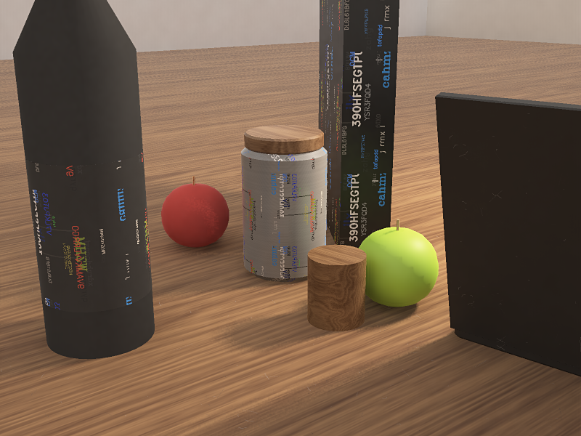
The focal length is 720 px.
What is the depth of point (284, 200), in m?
0.676
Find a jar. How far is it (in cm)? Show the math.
Position in the image: (282, 200)
Edge pixels: (284, 125), (284, 281)
Size in pixels = 281 − 125 = 156 px
True size ≈ 15.5 cm
Distance from the camera = focal length × true size ÷ size in pixels = 720 × 15.5 ÷ 156 = 71.5 cm
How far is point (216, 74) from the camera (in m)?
2.490
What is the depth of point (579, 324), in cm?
51.0
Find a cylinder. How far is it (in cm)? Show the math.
Position in the image: (336, 287)
Edge pixels: (335, 331), (337, 245)
Size in pixels = √((337 − 335)² + (331 − 245)²) = 86 px
True size ≈ 7.4 cm
Distance from the camera = focal length × true size ÷ size in pixels = 720 × 7.4 ÷ 86 = 62.0 cm
